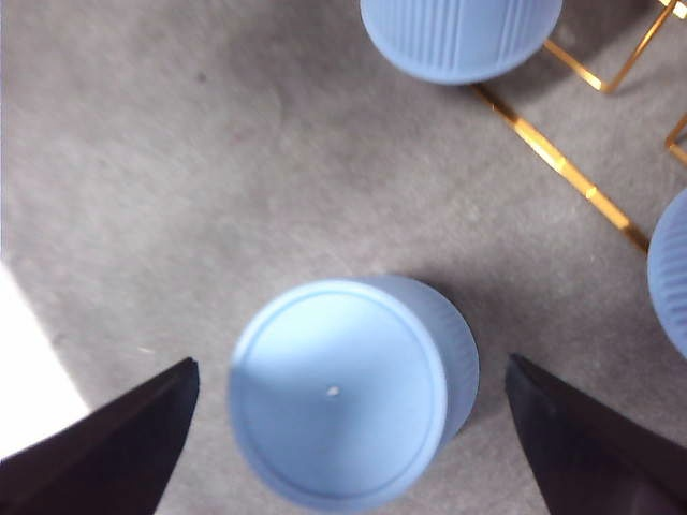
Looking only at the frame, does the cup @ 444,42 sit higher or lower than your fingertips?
In the frame, the cup @ 444,42 appears higher than the fingertips.
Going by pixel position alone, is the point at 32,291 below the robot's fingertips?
No.
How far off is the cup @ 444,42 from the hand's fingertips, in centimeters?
Distance is 12.4 centimeters.
